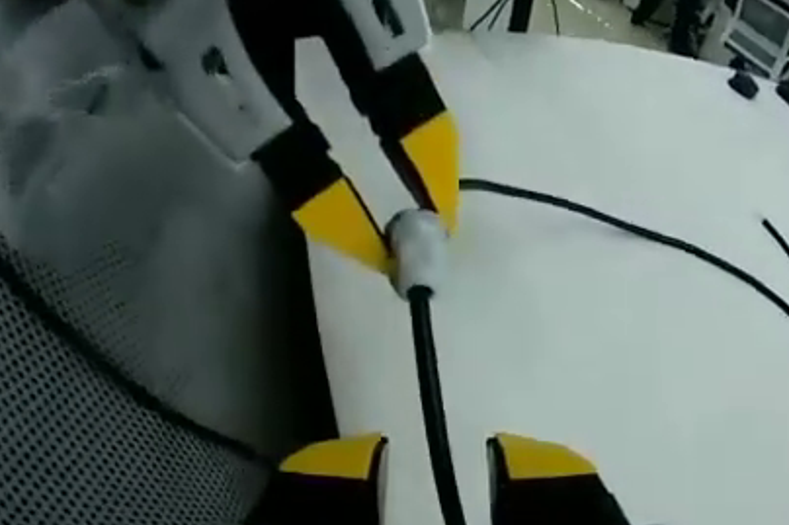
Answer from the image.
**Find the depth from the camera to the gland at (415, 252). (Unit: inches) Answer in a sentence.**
The gland at (415, 252) has a depth from the camera of 5.2 in.

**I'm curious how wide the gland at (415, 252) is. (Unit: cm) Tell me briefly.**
The gland at (415, 252) measures 1.8 cm across.

